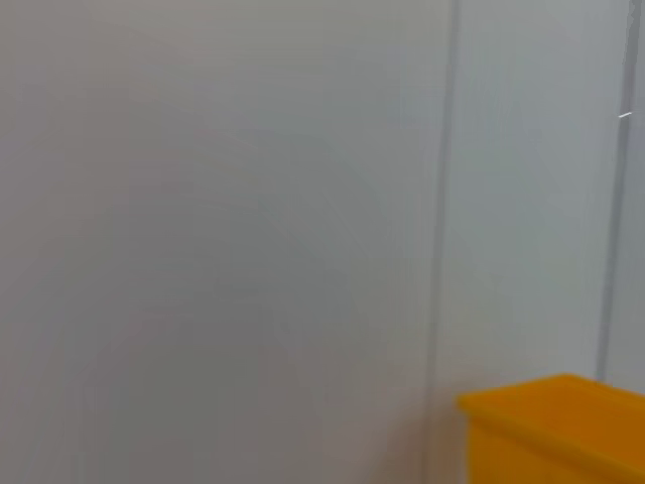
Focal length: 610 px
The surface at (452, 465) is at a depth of 59.3 cm.
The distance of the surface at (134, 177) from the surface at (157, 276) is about 5.9 cm.
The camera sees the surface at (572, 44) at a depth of 69.9 cm.
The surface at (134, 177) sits 34.3 cm from the camera.
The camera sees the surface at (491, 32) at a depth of 57.6 cm.
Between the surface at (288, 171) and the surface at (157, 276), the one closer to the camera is the surface at (157, 276).
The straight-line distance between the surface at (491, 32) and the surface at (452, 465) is 41.0 cm.
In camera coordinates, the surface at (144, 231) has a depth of 34.9 cm.
